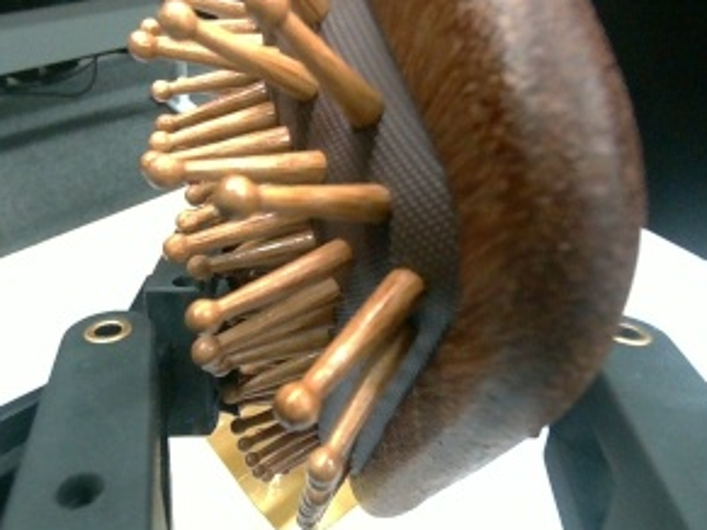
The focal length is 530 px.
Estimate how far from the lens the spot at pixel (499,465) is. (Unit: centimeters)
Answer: 31 cm
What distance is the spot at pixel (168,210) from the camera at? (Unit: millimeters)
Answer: 445 mm
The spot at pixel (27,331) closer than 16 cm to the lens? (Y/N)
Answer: N
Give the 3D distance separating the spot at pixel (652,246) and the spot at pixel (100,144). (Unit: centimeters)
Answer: 155 cm
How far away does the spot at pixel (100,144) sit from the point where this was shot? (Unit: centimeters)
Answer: 157 cm
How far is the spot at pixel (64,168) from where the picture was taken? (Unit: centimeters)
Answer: 146 cm
